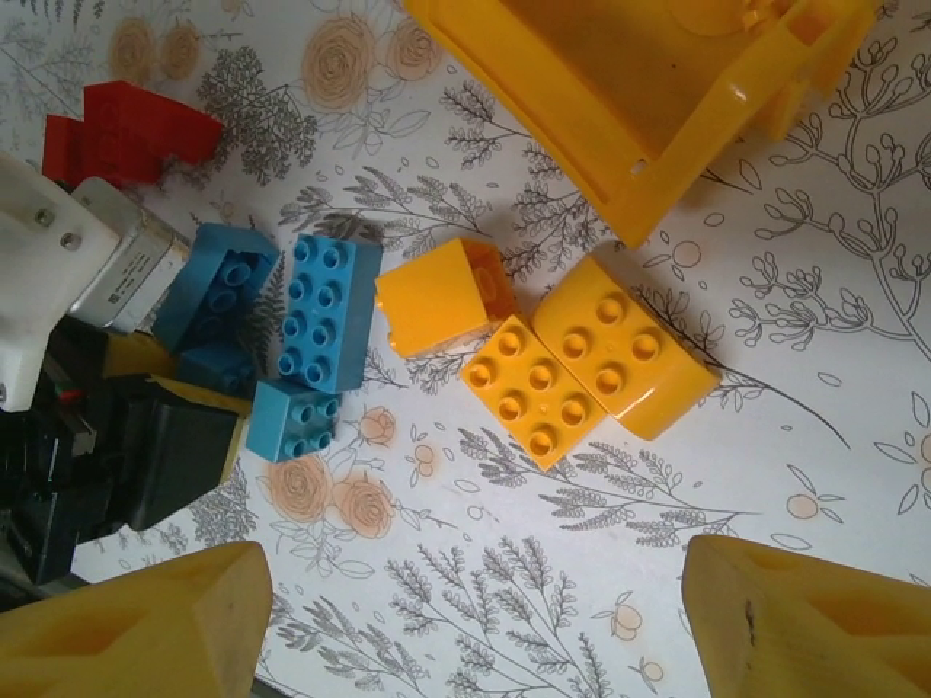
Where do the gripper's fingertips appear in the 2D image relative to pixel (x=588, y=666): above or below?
above
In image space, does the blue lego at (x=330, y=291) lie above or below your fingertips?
above
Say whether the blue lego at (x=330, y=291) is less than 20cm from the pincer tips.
yes
